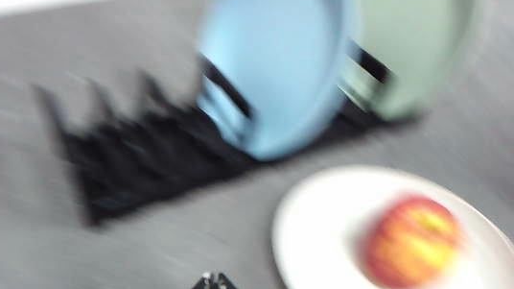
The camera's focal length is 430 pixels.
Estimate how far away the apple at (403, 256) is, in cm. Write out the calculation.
Physical size ~ 7.7 cm
Edges: (381, 284), (444, 208)
Size in pixels = sqrt((444 - 381)**2 + (284 - 208)**2) = 99 px
Depth = focal length * physical size / size in pixels = 430 * 7.7 / 99 = 33.4 cm
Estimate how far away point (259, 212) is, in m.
0.425
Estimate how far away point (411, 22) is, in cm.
47.8
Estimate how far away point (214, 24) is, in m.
0.489
